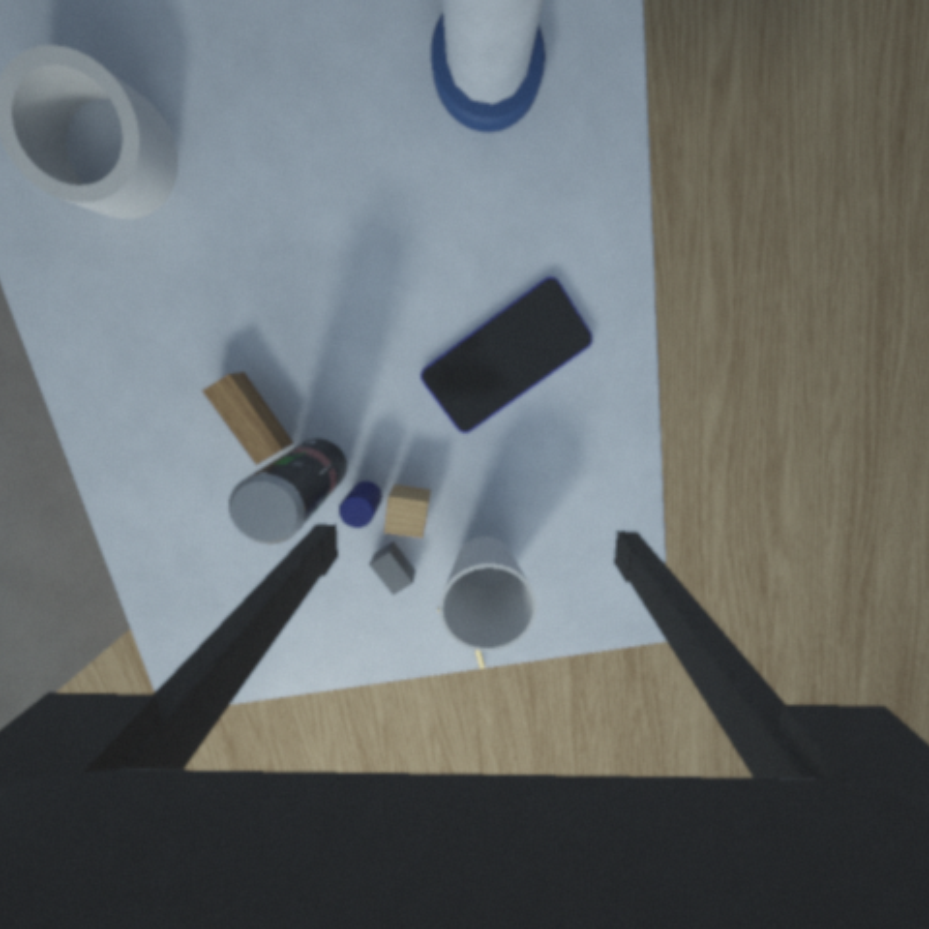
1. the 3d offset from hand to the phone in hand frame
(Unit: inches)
Right 1.0 inches, then up 2.4 inches, then forward 11.6 inches
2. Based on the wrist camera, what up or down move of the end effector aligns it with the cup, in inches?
Down 7.1 inches
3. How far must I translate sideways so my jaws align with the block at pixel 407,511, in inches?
Left 2.7 inches
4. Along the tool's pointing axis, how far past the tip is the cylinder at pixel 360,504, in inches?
Approx. 10.0 inches
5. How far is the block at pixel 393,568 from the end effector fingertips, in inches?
Approx. 12.7 inches
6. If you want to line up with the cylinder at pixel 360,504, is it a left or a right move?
Left
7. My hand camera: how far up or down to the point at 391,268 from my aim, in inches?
Up 5.3 inches
